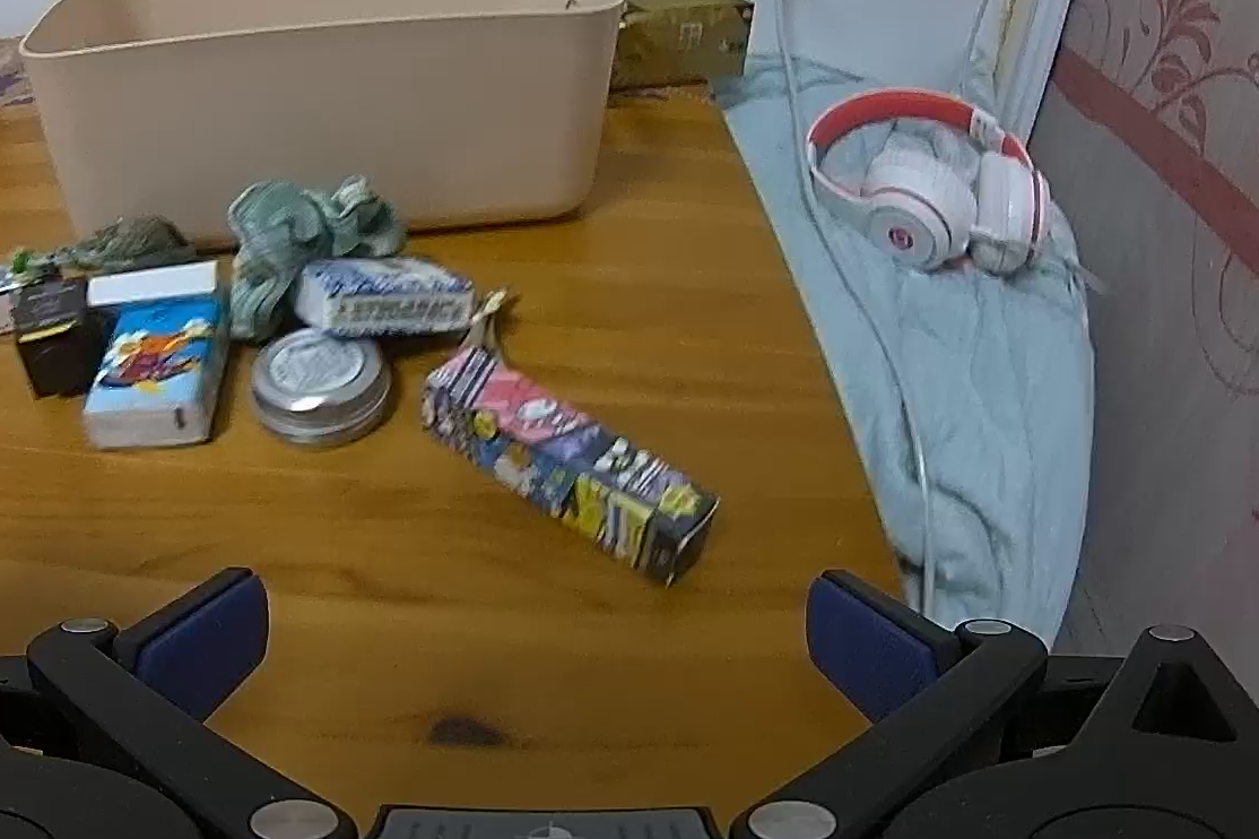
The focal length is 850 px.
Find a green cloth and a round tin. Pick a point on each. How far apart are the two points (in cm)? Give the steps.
Green cloth: pixel (303, 232), depth: about 32.4 cm
Round tin: pixel (319, 385), depth: about 29.6 cm
Gap across the image: about 6.2 cm
Depth gap = 32.4 - 29.6 = 2.8 cm
Distance = sqrt(gap across the image^2 + depth gap^2) = sqrt(6.2^2 + 2.8^2) = 6.8 cm
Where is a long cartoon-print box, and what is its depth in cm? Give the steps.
Location: (569, 472)
Opposite edges: (538, 505), (593, 420)
Apparent size = sqrt((593 - 538)^2 + (505 - 420)^2) = 101 px
Actual size: about 3.4 cm
Depth = focal length * actual size / apparent size = 850 * 3.4 / 101 = 28.6 cm
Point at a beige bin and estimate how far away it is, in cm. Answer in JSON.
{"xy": [329, 94], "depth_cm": 34.0}
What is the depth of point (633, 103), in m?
0.56
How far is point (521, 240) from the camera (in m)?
0.42
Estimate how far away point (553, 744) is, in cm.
22.2
